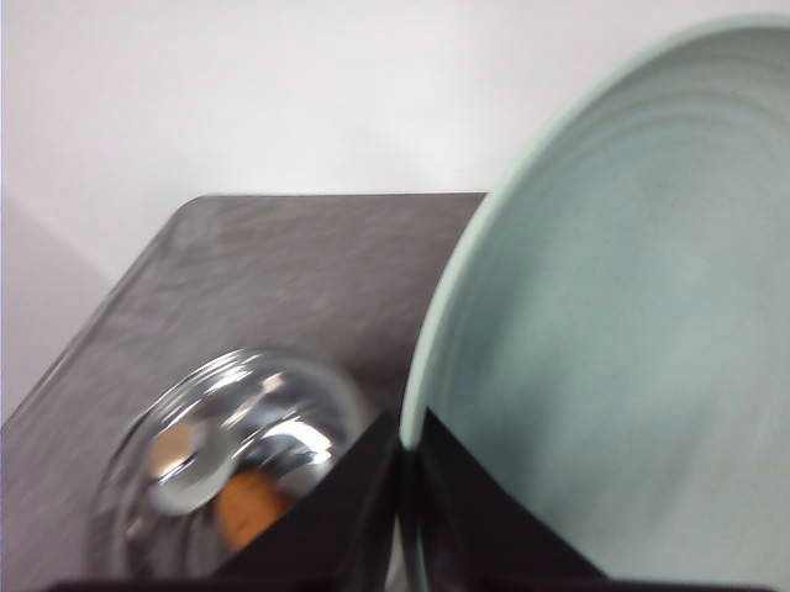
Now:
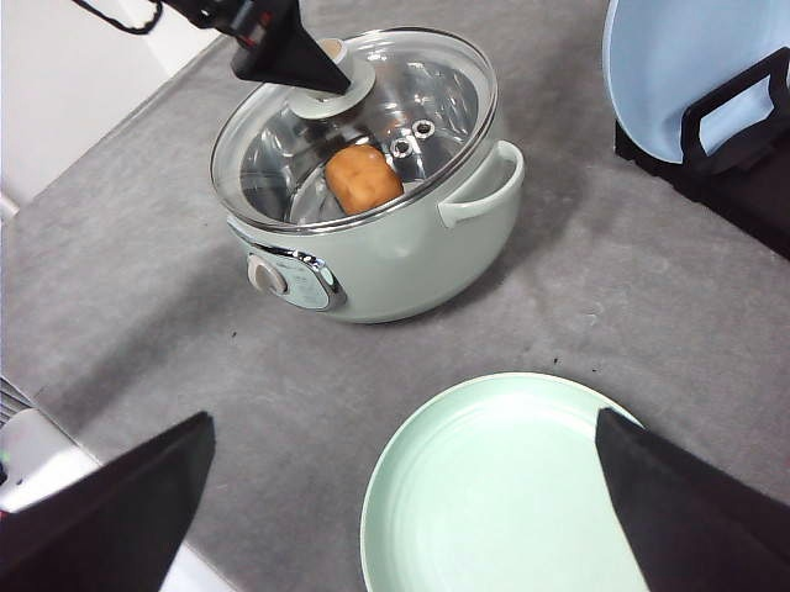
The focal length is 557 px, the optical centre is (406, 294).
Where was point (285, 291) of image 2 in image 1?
out of view
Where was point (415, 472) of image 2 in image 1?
out of view
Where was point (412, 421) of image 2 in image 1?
out of view
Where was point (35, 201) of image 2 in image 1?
out of view
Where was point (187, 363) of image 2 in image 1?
out of view
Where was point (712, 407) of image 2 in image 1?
out of view
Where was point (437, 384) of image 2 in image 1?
out of view
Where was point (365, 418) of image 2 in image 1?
out of view
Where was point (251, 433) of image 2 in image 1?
out of view
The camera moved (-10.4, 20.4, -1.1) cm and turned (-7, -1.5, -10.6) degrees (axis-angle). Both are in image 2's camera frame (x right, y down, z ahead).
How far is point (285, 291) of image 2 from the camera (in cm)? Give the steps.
Same point in image 1: out of view, so can't triangulate
Depth ≈ 45.1 cm
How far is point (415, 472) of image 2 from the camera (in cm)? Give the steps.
Same point in image 1: out of view, so can't triangulate
Depth ≈ 39.1 cm
